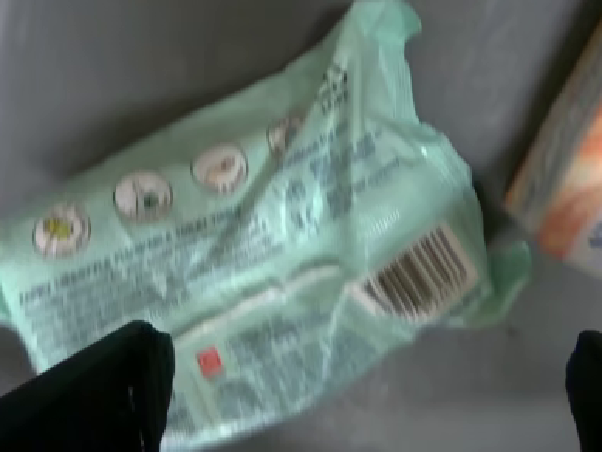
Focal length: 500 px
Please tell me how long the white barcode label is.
Best guess, 2.4 centimetres.
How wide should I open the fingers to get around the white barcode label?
I'd say 1.6 centimetres.
